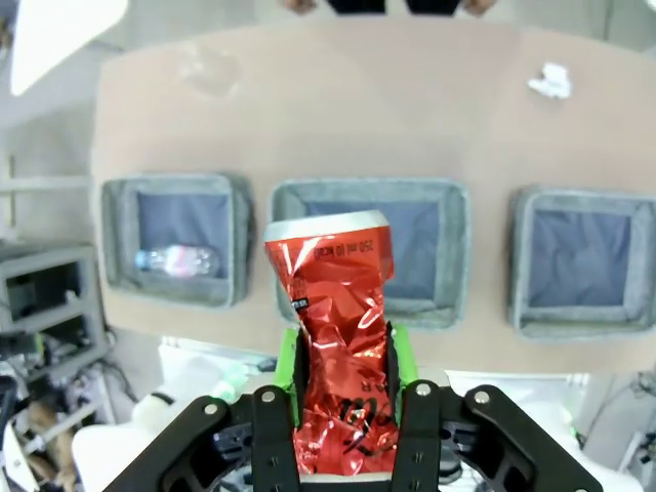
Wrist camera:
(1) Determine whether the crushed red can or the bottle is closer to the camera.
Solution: the crushed red can
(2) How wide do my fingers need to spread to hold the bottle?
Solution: 0.056 m
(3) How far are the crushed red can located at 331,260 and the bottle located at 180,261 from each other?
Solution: 0.551 m
